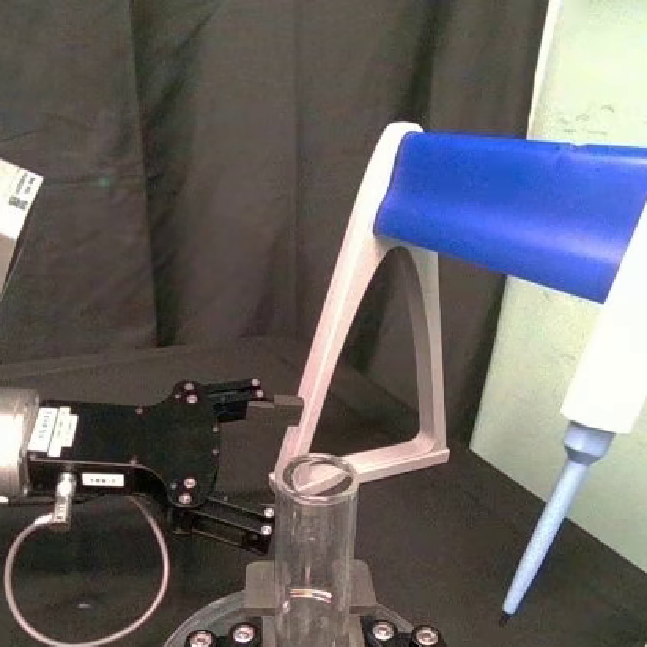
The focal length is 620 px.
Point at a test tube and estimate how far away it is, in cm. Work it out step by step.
Location: (318, 543)
Endpoints: (276, 580), (350, 580)
Span in the image = 350 − 276 = 74 px
True span ≈ 1.6 cm
Distance = focal length × true span / span in the image = 620 × 1.6 / 74 = 13.4 cm
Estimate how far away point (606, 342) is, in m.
0.24
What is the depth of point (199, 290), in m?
0.79
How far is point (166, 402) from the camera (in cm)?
35.2
